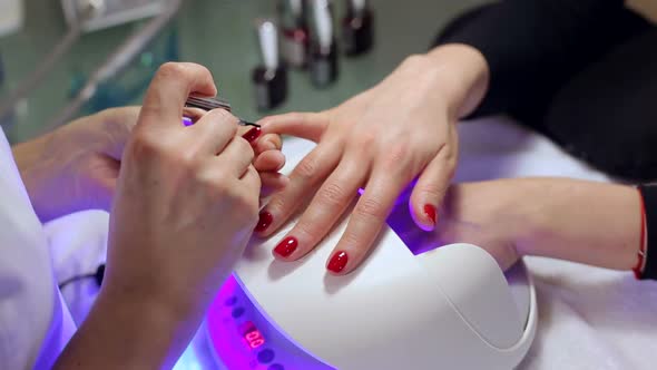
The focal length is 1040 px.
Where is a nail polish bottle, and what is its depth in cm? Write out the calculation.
Pixel: (270, 69)
Edges: (267, 19), (271, 108)
Size in the image = sqrt((271 - 267)**2 + (108 - 19)**2) = 89 px
True size ~ 7.2 cm
Depth = focal length * true size / size in the image = 1040 * 7.2 / 89 = 84.1 cm
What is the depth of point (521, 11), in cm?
70.2
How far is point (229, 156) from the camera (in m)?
0.44
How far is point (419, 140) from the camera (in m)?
0.55
